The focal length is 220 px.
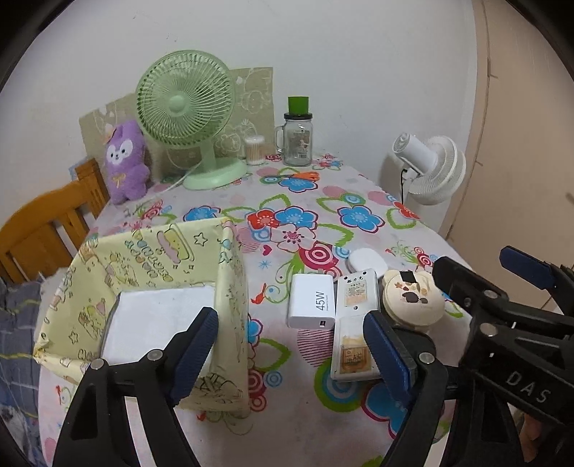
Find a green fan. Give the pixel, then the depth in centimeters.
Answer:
[186,103], 32.8 centimeters

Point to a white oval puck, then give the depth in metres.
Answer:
(367, 259), 0.268 metres

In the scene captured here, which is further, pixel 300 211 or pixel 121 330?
pixel 300 211

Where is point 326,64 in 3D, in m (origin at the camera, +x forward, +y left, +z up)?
(0.536, -0.118, 0.528)

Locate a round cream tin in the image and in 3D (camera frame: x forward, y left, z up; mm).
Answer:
[413,298], at (196, -132, -66)

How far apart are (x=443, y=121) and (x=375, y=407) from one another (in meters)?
1.149

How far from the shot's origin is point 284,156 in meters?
0.563

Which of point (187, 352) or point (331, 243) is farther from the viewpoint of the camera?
point (331, 243)

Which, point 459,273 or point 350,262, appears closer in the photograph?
point 459,273

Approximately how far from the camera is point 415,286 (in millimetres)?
209

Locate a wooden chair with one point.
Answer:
(45,223)

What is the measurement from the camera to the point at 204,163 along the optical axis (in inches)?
20.12

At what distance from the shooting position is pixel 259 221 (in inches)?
14.60

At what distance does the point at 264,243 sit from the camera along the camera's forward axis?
1.056 ft

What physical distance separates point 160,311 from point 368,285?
0.238 m

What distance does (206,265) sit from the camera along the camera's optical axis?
0.224 metres

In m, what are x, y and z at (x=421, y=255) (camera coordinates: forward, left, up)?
(0.293, -0.205, -0.031)

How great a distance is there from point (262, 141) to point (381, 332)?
572mm

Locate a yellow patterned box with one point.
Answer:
[143,266]

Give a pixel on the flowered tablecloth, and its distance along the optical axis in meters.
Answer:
(298,215), 0.379 meters

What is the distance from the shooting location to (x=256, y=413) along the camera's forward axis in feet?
0.474

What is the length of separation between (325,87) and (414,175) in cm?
43.0

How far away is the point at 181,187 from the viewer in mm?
508
